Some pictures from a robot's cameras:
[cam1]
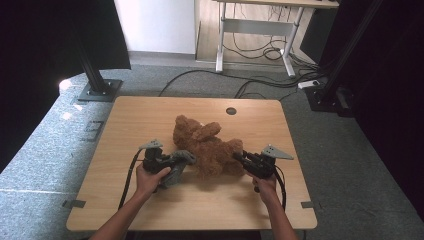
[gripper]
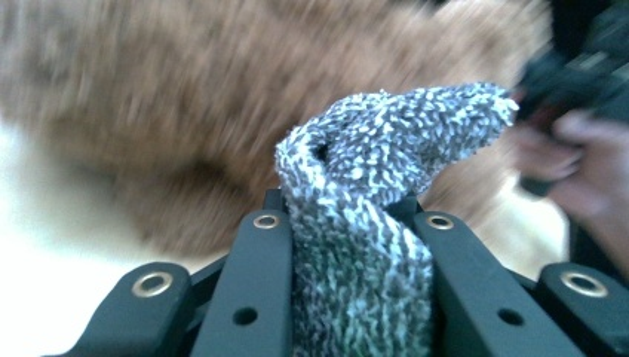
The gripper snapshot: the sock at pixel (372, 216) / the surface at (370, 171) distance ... 1.3 centimeters
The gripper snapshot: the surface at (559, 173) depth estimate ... 25.7 centimeters
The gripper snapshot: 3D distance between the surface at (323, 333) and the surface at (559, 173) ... 27.4 centimeters
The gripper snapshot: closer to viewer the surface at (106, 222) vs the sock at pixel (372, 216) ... The sock at pixel (372, 216)
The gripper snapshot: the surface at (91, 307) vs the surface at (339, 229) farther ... The surface at (91, 307)
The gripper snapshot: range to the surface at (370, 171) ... 7.8 centimeters
